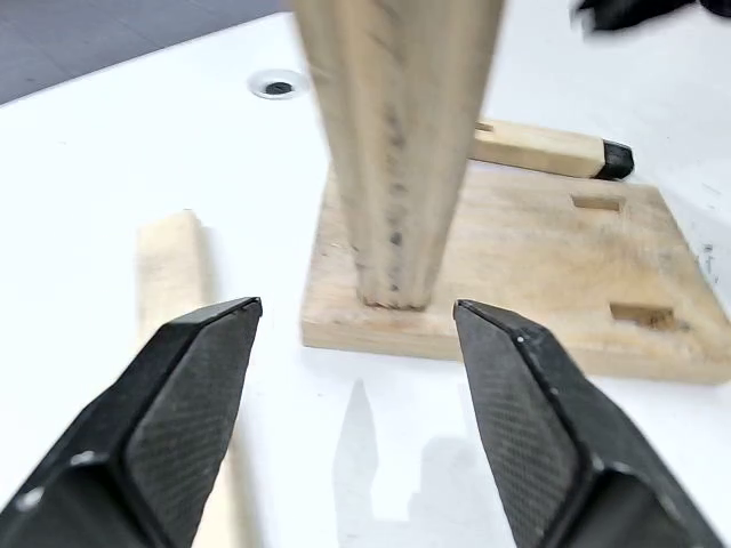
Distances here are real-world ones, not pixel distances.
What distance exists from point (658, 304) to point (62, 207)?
0.395m

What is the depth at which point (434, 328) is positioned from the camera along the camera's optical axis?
0.183 meters

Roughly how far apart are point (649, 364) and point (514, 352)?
6.88 inches

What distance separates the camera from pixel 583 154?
0.897ft

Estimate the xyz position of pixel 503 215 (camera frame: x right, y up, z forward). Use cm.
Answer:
(9.2, 5.1, 23.1)

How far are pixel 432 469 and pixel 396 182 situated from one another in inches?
5.42

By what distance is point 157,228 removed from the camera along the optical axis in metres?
0.214

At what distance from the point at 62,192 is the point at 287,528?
0.930 ft

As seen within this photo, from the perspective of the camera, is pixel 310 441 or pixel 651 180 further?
pixel 651 180

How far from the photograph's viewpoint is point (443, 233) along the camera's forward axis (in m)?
0.141

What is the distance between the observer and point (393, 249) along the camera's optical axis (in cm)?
14.4

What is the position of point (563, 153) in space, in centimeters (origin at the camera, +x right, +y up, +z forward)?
(15.7, 11.0, 27.5)

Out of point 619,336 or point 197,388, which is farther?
point 619,336

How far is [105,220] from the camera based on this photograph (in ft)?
0.805

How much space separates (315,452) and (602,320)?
0.167 meters

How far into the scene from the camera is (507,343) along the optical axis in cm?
6.9

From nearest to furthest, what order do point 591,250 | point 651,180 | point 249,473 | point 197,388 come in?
1. point 197,388
2. point 249,473
3. point 591,250
4. point 651,180

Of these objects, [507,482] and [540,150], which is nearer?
[507,482]

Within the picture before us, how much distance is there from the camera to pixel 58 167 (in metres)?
0.274

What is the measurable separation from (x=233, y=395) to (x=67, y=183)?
287 mm

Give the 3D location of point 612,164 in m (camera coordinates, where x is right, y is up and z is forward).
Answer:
(0.195, 0.100, 0.274)

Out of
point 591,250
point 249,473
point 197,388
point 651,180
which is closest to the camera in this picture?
point 197,388

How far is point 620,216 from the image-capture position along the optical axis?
0.236 m
